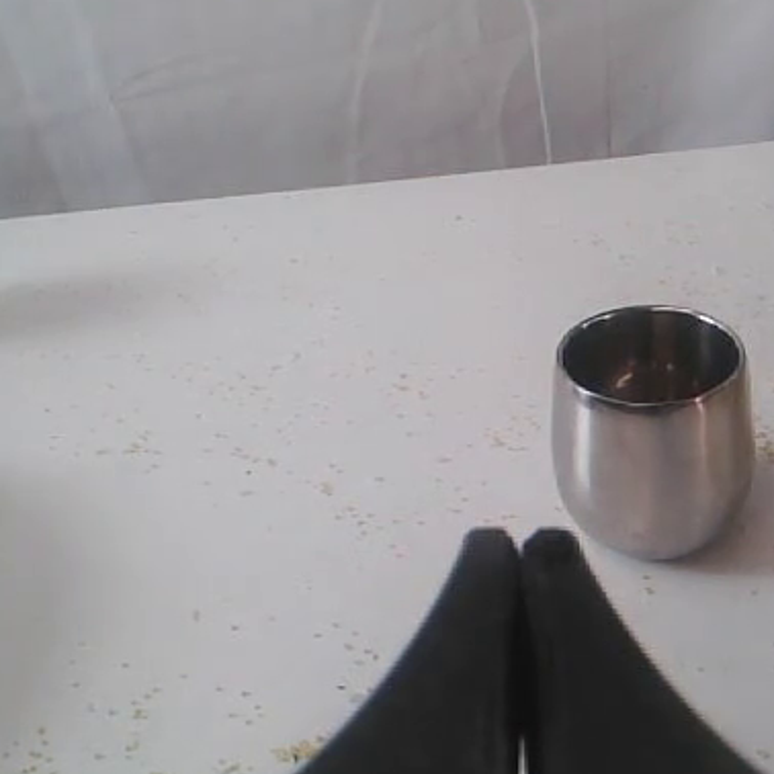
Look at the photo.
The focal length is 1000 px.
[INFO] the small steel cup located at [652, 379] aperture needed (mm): 70
